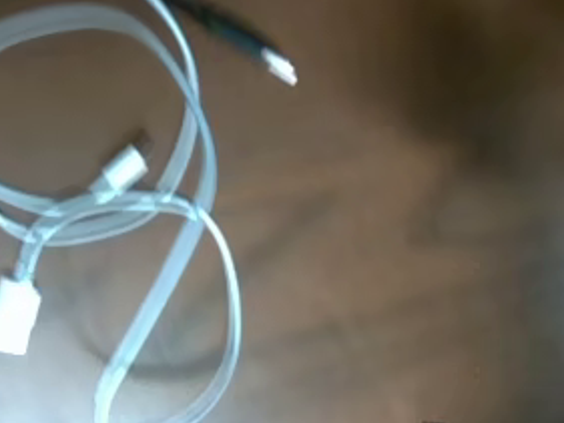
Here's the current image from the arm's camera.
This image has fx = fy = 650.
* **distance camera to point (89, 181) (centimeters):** 26
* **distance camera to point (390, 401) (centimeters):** 32
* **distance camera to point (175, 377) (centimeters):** 28
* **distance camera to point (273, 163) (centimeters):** 29
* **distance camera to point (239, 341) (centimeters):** 29
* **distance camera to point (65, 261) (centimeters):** 26
